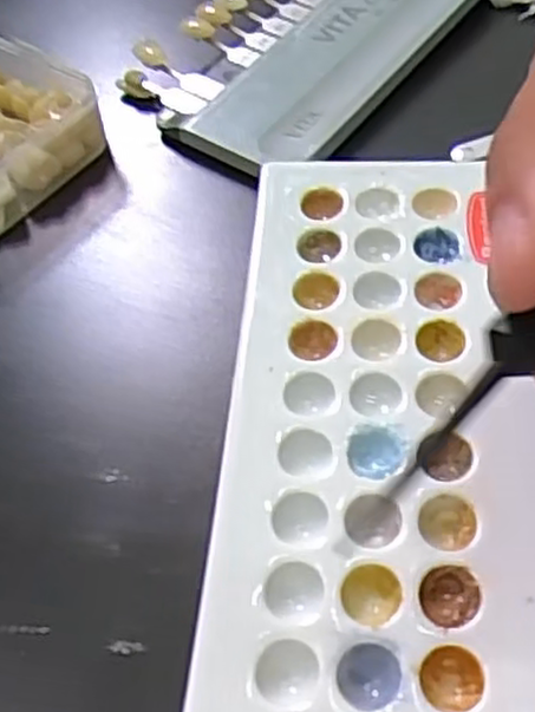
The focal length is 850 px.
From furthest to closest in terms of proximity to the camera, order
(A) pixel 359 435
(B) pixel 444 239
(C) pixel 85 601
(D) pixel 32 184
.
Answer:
(C) pixel 85 601 > (D) pixel 32 184 > (B) pixel 444 239 > (A) pixel 359 435

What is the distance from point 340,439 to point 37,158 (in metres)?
0.116

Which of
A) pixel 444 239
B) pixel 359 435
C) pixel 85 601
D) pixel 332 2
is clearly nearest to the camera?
pixel 359 435

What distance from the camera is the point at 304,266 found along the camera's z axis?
192 mm

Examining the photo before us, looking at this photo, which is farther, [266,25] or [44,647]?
[44,647]

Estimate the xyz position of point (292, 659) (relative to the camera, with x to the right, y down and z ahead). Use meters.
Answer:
(0.004, 0.050, 0.141)

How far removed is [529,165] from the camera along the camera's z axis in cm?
9.9

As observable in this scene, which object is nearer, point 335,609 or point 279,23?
point 335,609

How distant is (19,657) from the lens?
2.526 feet

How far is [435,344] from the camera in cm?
18.0

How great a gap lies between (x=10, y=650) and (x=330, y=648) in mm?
701

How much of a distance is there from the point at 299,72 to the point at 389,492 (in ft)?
0.444

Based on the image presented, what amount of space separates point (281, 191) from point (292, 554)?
9.4 centimetres

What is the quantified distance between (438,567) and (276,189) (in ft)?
0.337

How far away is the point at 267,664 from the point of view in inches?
5.55

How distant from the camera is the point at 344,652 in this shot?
14.0 cm

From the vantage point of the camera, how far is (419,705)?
13.3 cm

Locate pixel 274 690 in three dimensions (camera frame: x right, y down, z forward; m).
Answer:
(0.001, 0.054, 0.138)

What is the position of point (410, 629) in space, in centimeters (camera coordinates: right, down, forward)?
(2.4, 4.6, 14.1)

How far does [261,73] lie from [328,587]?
0.502 ft

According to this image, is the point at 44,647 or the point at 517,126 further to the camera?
the point at 44,647

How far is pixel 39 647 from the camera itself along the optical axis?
2.531ft

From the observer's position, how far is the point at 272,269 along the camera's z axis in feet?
0.633
